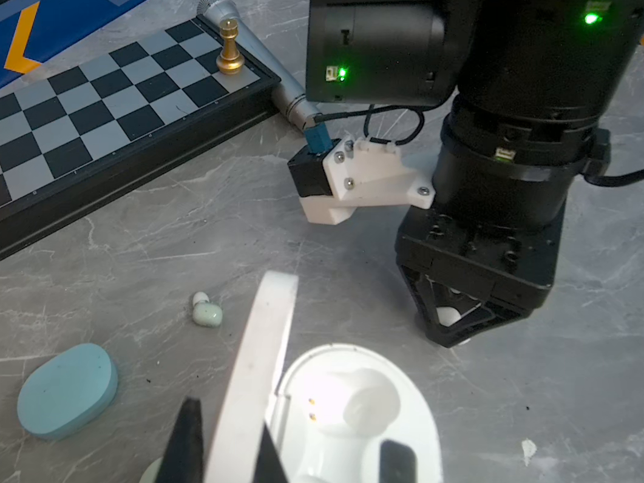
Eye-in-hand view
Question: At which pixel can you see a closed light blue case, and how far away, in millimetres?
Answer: (67, 391), 232 millimetres

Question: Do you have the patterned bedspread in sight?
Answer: no

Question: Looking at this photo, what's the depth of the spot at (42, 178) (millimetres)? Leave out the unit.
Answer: 296

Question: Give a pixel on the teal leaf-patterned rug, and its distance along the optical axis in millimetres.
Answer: not in the image

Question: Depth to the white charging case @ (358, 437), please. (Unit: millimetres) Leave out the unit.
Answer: 112

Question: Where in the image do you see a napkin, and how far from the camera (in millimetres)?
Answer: not visible

